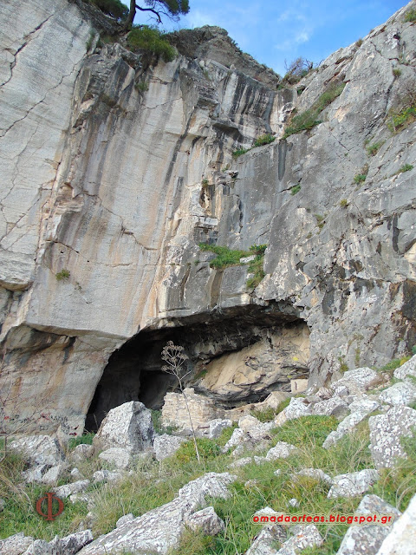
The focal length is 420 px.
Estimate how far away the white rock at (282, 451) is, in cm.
448.4
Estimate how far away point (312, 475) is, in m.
3.351
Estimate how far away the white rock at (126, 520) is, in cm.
412.9
